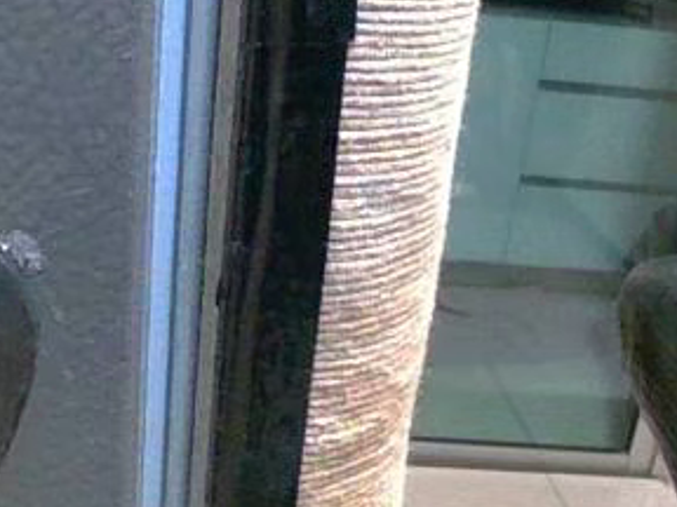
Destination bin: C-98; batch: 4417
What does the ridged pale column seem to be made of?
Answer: It seems to be made of rope or cord wound in tight coils.
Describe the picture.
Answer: A pale, ridged column that looks wrapped in cord stands beside a dark vertical strip and a blue-grey frame, with pale greenish panels and a tiled floor behind it.
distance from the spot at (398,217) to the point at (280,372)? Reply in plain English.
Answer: The spot at (398,217) and the point at (280,372) sit about 2.8 cm from each other.
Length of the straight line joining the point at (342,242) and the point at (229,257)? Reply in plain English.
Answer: Going straight from the point at (342,242) to the point at (229,257) covers 1.6 cm.
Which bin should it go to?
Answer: Bin C-98
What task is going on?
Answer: No clear task visible
